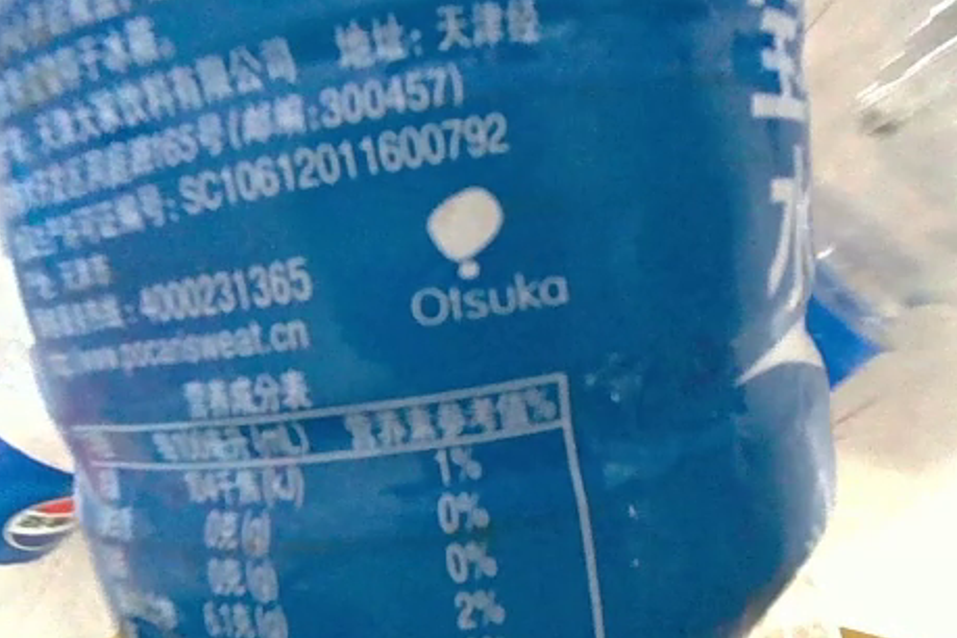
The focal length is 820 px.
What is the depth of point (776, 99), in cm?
6.3
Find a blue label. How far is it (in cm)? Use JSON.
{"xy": [397, 163], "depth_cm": 5.1}
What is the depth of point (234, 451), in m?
0.06
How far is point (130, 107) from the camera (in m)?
0.05
